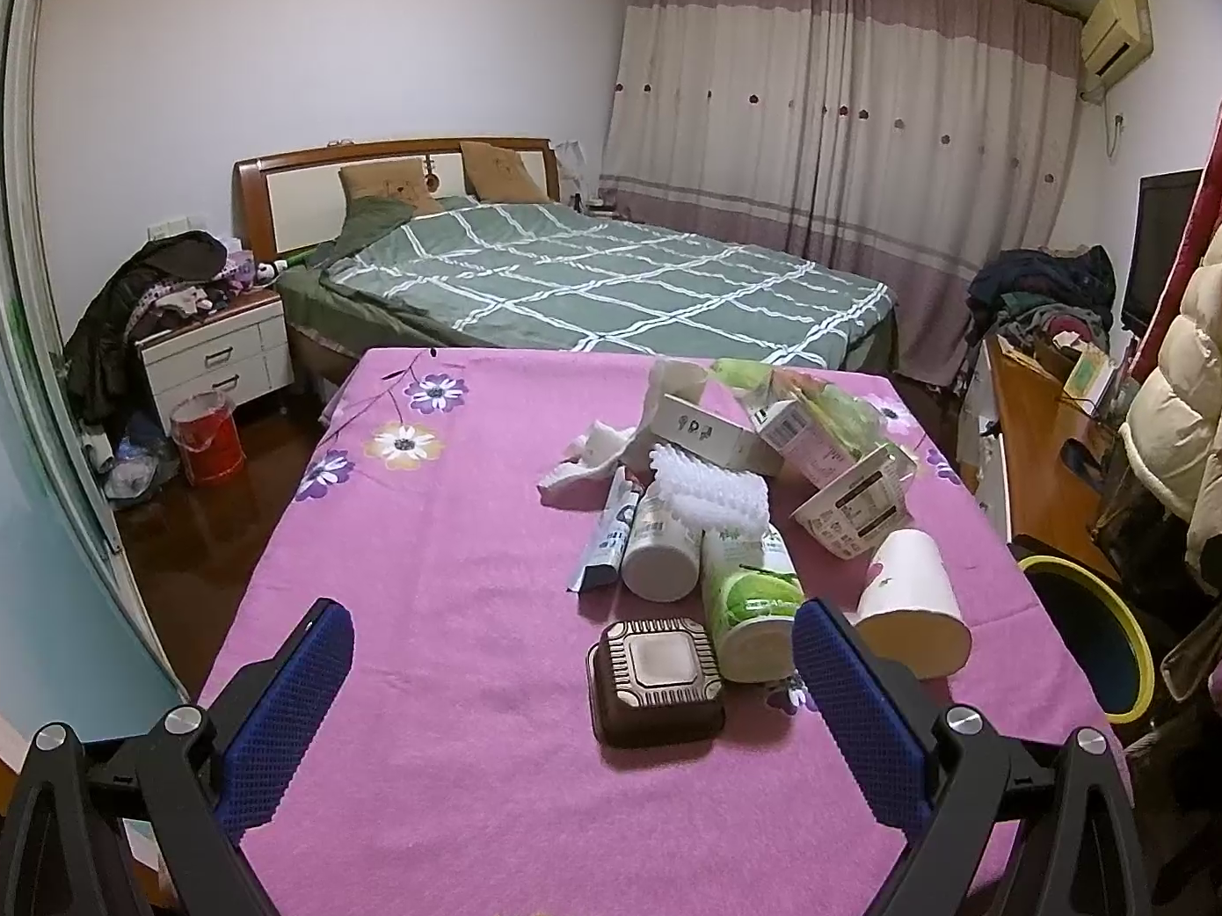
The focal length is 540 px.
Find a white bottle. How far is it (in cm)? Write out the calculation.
Position in the image: (656, 570)
Opposite edges: (630, 535), (699, 555)
Apparent span = sqrt((699 - 630)^2 + (555 - 535)^2) = 72 px
Actual span: about 4.2 cm
Depth = focal length * actual span / apparent span = 540 * 4.2 / 72 = 31.5 cm
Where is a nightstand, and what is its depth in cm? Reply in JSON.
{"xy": [236, 352], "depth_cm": 168.0}
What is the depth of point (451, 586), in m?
0.33
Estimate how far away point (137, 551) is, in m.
1.28
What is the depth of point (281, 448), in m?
1.78
